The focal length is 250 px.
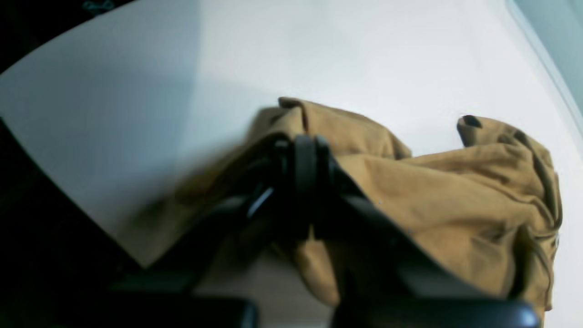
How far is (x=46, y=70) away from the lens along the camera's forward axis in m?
0.19

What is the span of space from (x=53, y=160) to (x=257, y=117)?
0.16 metres

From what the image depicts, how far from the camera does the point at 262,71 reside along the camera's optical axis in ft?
0.83

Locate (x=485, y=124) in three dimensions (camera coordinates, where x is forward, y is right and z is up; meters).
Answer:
(0.347, 0.267, 0.059)

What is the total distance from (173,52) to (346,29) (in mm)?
205

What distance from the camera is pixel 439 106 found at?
1.108ft

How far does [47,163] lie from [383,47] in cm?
36.3

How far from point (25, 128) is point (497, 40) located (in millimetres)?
654

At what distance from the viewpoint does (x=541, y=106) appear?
1.479 ft

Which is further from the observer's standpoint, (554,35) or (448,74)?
(554,35)

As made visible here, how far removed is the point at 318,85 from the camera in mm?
272

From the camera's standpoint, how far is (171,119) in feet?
0.69

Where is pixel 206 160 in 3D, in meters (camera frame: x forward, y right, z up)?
(0.214, -0.078, 0.005)

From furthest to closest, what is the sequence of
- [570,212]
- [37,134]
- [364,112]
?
[570,212]
[364,112]
[37,134]

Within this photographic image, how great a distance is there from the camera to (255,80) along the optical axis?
247 millimetres

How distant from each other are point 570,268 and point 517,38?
0.42 m

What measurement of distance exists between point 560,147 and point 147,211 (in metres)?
0.66

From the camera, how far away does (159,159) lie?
0.663ft

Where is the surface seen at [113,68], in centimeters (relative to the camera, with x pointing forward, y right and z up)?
(20.4, -15.2, 8.2)

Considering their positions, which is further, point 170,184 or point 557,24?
point 557,24

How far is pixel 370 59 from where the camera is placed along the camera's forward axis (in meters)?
0.31

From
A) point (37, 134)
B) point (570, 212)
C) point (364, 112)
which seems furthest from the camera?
point (570, 212)

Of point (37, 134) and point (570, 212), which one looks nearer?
point (37, 134)
